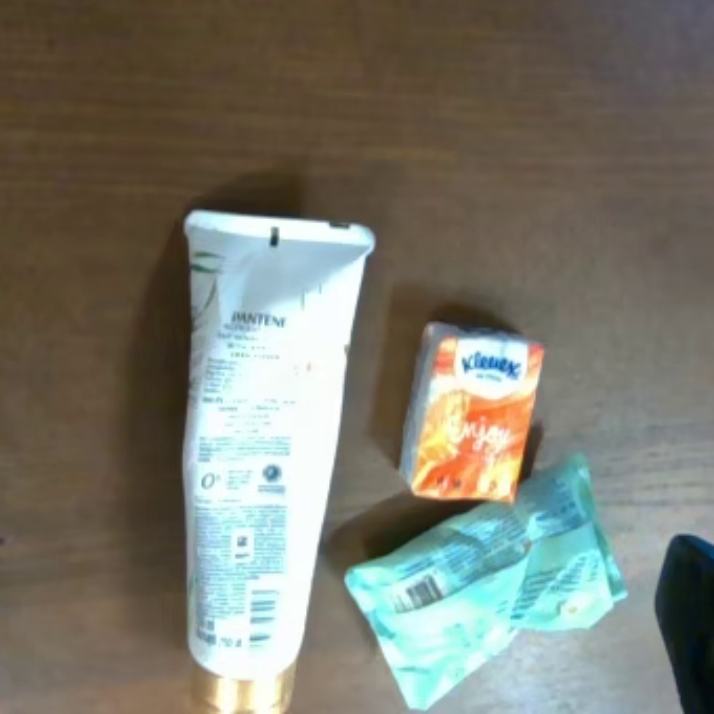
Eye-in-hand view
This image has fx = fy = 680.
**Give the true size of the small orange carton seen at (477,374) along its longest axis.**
0.076 metres

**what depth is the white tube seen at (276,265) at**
0.263 metres

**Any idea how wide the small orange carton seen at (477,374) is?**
0.053 metres

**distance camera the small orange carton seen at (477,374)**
0.293 metres

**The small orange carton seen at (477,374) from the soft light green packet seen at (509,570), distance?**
0.094 metres

